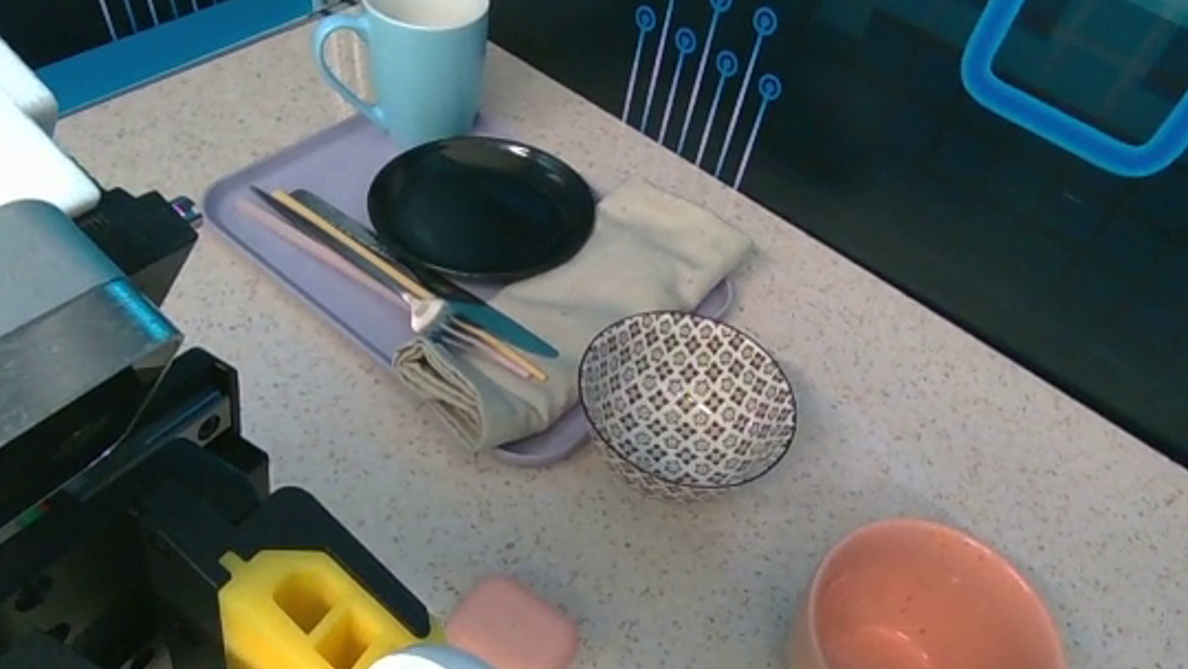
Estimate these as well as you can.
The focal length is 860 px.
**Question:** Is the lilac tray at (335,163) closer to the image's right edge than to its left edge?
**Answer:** no

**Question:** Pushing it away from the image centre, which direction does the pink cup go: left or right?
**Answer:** right

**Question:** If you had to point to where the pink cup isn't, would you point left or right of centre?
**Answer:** left

